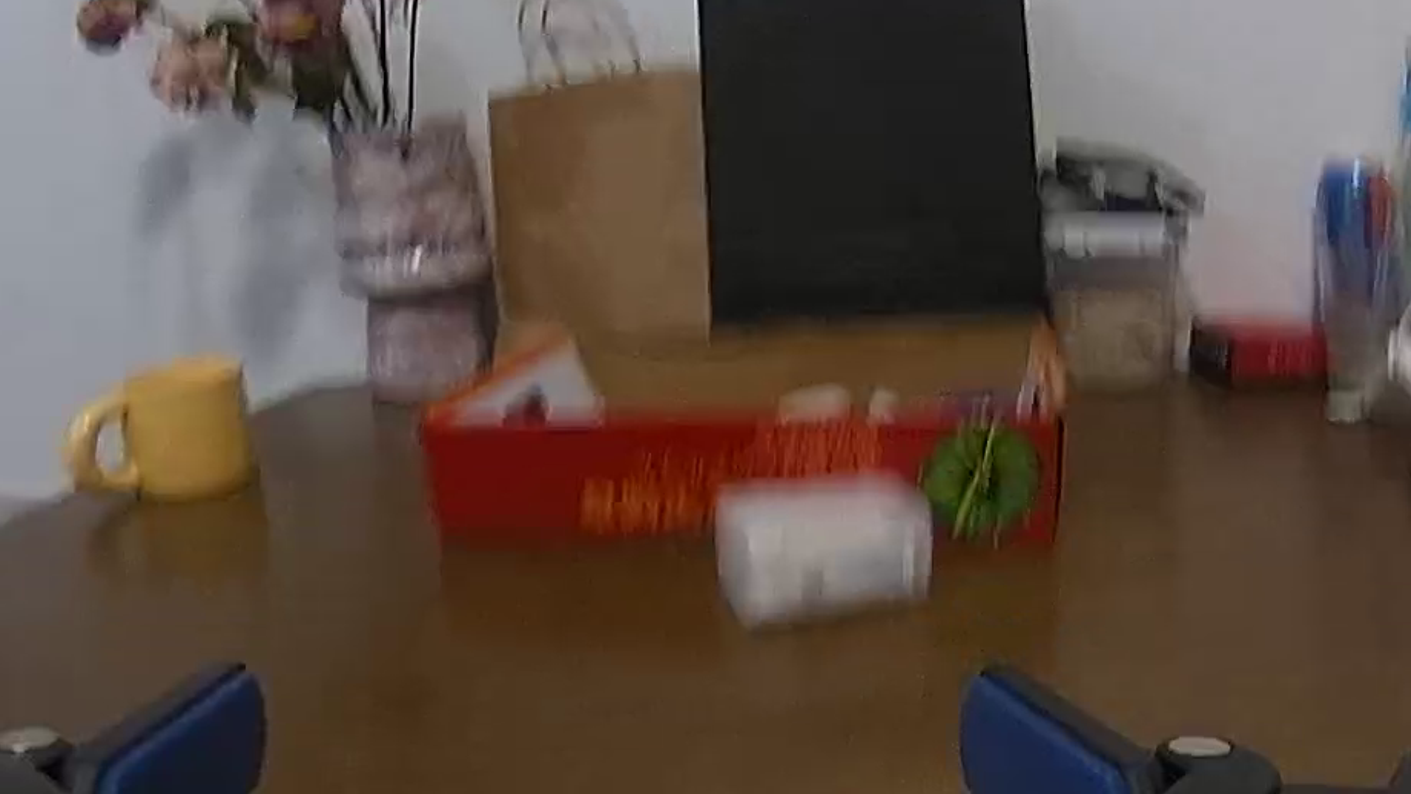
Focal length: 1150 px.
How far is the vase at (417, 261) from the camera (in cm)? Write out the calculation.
Real span ~ 12.7 cm
Endpoints: (344, 271), (488, 253)
Span in pixels = sqrt((488 - 344)**2 + (271 - 253)**2) = 145 px
Depth = focal length * real span / span in pixels = 1150 * 12.7 / 145 = 100.7 cm
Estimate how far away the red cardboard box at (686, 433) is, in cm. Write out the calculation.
Real span ~ 32.1 cm
Endpoints: (422, 433), (1061, 433)
Span in pixels = 1061 - 422 = 639 px
Depth = focal length * real span / span in pixels = 1150 * 32.1 / 639 = 57.8 cm
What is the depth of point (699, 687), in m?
0.428
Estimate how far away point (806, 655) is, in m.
0.446
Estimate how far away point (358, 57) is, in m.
0.968
